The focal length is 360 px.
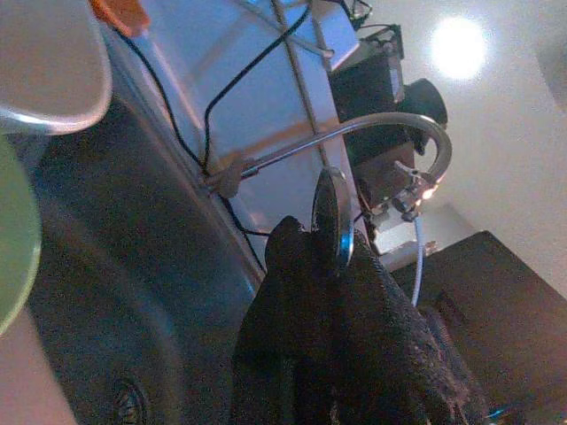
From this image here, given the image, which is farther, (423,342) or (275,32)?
(275,32)

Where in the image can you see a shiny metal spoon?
(330, 216)

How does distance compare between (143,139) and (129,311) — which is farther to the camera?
(129,311)

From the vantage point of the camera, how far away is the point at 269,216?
0.673 m

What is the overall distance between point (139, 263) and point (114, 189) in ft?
0.419

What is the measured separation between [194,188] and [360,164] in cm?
30.4

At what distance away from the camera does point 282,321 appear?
63mm

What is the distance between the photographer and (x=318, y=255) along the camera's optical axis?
7.9 centimetres

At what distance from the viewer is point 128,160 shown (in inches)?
16.86

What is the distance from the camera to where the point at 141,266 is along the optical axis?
52.3 centimetres

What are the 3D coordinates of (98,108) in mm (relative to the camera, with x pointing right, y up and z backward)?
(-57, 32, -109)

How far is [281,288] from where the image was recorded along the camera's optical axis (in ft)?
0.227

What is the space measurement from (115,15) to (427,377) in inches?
11.22

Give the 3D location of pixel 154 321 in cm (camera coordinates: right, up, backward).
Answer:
(-20.7, -17.3, -56.3)

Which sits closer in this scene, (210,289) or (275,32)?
(275,32)

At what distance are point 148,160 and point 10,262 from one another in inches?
13.15

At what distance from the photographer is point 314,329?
6.2cm

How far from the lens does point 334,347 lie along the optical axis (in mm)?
62

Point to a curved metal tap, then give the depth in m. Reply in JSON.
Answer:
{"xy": [383, 119], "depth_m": 0.500}
